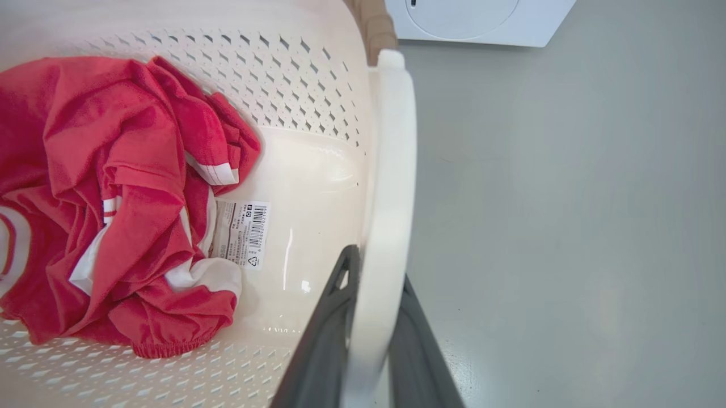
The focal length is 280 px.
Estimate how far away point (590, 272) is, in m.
0.197
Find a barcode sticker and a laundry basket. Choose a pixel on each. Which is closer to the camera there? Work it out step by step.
Barcode sticker: at (243, 217), depth ≈ 22.6 cm
Laundry basket: at (278, 52), depth ≈ 14.9 cm
Comparison: 14.9 < 22.6
Answer: laundry basket
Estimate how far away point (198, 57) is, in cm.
16.5
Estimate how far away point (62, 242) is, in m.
0.176
